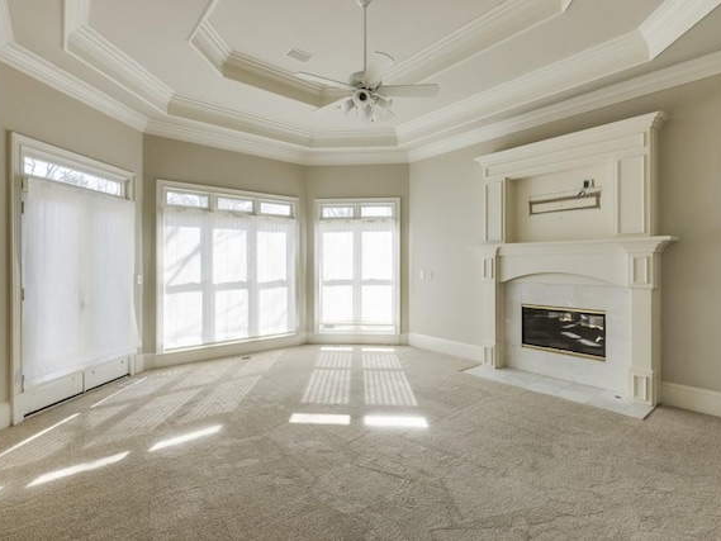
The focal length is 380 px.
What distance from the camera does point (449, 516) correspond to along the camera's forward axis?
6.74 feet

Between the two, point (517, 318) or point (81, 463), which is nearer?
point (81, 463)

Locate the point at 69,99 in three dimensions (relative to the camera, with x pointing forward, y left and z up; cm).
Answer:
(387, 292, 172)

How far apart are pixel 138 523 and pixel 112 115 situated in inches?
167

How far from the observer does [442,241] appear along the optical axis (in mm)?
5661

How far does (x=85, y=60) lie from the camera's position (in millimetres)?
3536

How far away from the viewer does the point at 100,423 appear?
130 inches

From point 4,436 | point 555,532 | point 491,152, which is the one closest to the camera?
point 555,532

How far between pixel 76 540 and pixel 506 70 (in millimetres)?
5022

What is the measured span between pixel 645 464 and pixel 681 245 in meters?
2.11

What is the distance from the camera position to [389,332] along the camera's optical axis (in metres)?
6.25

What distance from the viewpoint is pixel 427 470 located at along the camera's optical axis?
2501mm

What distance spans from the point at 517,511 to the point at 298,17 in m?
4.07

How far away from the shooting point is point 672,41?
118 inches

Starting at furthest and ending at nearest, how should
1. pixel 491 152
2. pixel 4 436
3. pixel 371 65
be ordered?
1. pixel 491 152
2. pixel 371 65
3. pixel 4 436

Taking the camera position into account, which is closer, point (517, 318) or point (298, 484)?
point (298, 484)

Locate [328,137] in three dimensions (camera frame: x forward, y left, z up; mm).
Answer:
(5952, 494, 2095)

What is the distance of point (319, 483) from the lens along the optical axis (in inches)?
93.7

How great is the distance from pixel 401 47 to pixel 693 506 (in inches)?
167

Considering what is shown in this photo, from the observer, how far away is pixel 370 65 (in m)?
4.15

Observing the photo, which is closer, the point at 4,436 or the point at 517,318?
the point at 4,436

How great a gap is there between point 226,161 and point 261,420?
3794mm

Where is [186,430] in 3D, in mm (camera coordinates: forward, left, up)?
(3171, 1439, -1326)
